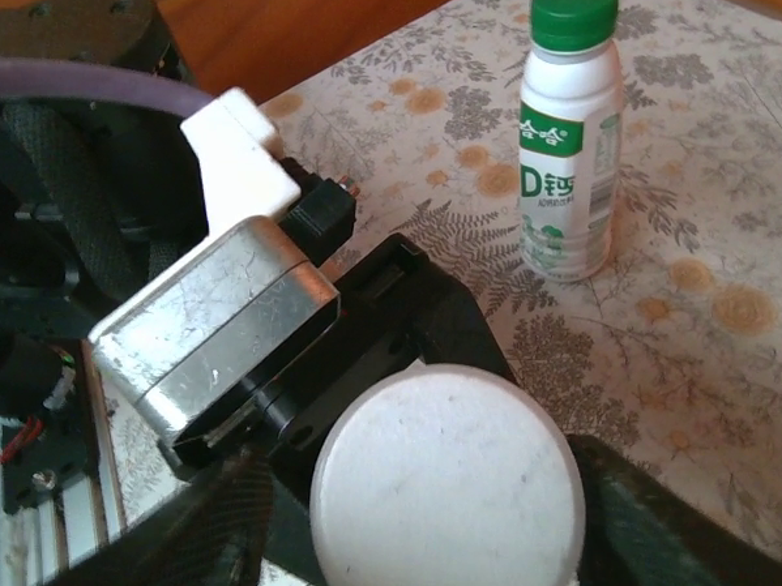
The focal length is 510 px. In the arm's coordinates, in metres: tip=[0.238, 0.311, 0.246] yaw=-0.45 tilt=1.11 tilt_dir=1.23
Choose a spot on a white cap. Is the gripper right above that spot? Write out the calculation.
White cap: pixel (445, 491)
Spot straight below the gripper: (417, 463)
Gap right in the image ≈ 0.009 m
Gap up in the image ≈ -0.011 m
Image right, in the arm's axes = (cos(yaw), sin(yaw)) = (cos(-0.45), sin(-0.45)) = (0.900, -0.435)
Image up, in the arm's axes = (-sin(yaw), cos(yaw)) = (0.435, 0.900)
Move = gap right * image right + gap up * image up = 0.009 * (0.900, -0.435) + (-0.011) * (0.435, 0.900) = (0.003, -0.014) m
Target = tip + move = (0.238, 0.311) + (0.003, -0.014) = (0.241, 0.297) m
Length of the move = sqrt(0.003^2 + (-0.014)^2) = 0.014 m
Lined up (within 0.02 m)? 0.014 < 0.02, so yes
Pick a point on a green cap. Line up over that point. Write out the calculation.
Green cap: pixel (573, 7)
Spot straight below the gripper: (417, 463)
Gap right in the image ≈ 0.070 m
Gap up in the image ≈ 0.209 m
Image right, in the arm's axes = (cos(yaw), sin(yaw)) = (cos(-0.45), sin(-0.45)) = (0.900, -0.435)
Image up, in the arm's axes = (-sin(yaw), cos(yaw)) = (0.435, 0.900)
Move = gap right * image right + gap up * image up = 0.070 * (0.900, -0.435) + 0.209 * (0.435, 0.900) = (0.154, 0.158) m
Target = tip + move = (0.238, 0.311) + (0.154, 0.158) = (0.392, 0.469) m
Length of the move = sqrt(0.154^2 + 0.158^2) = 0.221 m
Lined up before moving (within 0.02 m)? 0.221 >= 0.02, so no
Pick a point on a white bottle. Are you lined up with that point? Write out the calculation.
White bottle: pixel (568, 144)
Spot straight below the gripper: (417, 463)
Gap right in the image ≈ 0.066 m
Gap up in the image ≈ 0.194 m
Image right, in the arm's axes = (cos(yaw), sin(yaw)) = (cos(-0.45), sin(-0.45)) = (0.900, -0.435)
Image up, in the arm's axes = (-sin(yaw), cos(yaw)) = (0.435, 0.900)
Move = gap right * image right + gap up * image up = 0.066 * (0.900, -0.435) + 0.194 * (0.435, 0.900) = (0.144, 0.146) m
Target = tip + move = (0.238, 0.311) + (0.144, 0.146) = (0.382, 0.457) m
Length of the move = sqrt(0.144^2 + 0.146^2) = 0.205 m
Lined up (within 0.02 m)? 0.205 >= 0.02, so no
